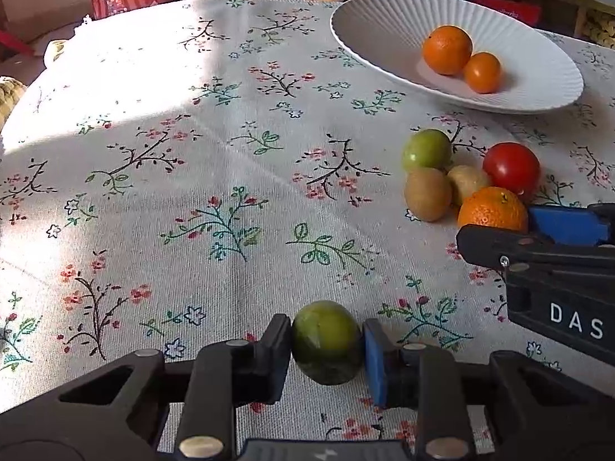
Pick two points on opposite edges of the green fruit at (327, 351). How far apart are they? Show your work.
Physical size ≈ 3.0 cm
Opposite edges: (327, 301), (327, 384)
Size in pixels = 384 - 301 = 83 px
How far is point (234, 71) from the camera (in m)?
0.314
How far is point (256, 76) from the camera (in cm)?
30.9
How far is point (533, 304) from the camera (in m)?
0.120
